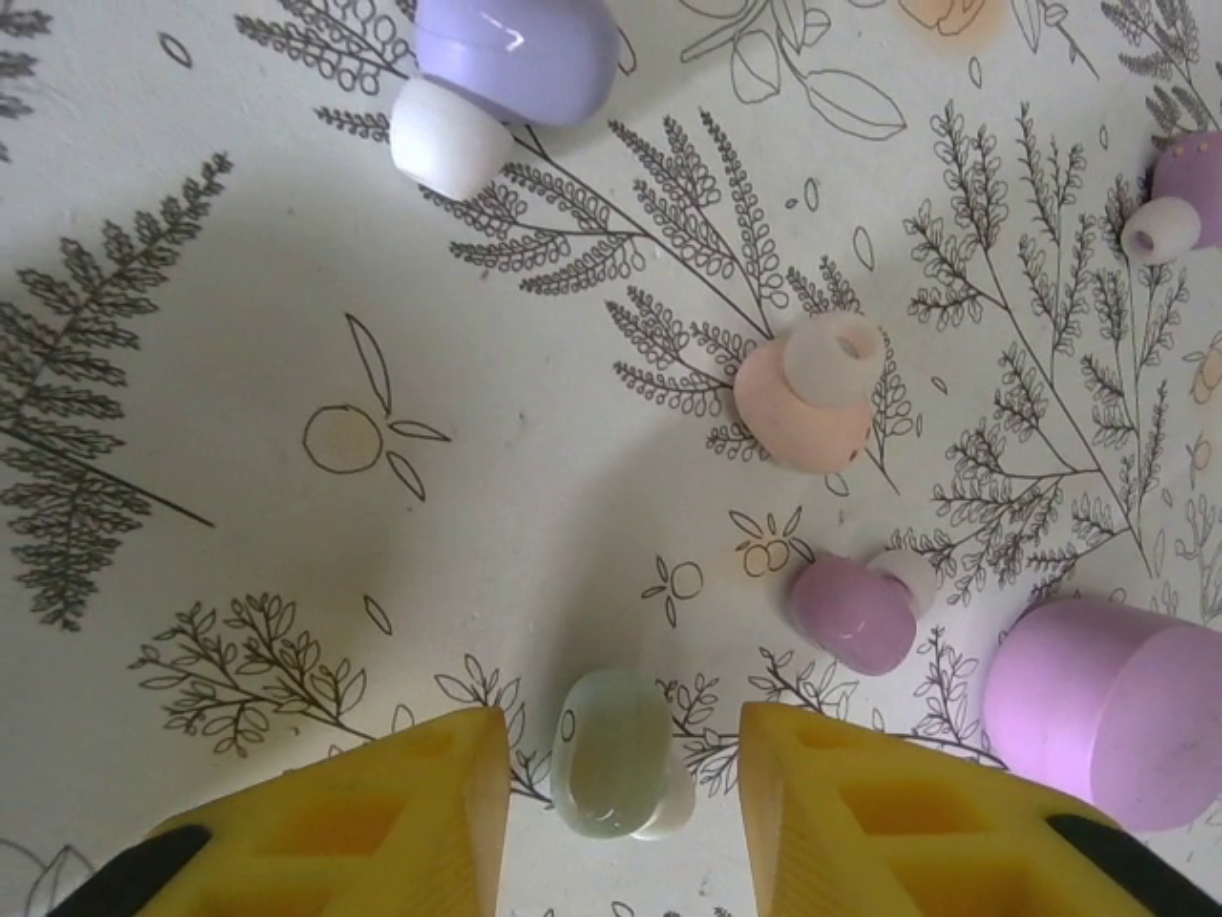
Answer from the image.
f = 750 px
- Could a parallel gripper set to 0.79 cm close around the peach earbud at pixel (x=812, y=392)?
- No
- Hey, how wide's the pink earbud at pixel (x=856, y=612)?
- Roughly 1.9 cm
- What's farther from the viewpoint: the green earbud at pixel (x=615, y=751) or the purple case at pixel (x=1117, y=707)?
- The purple case
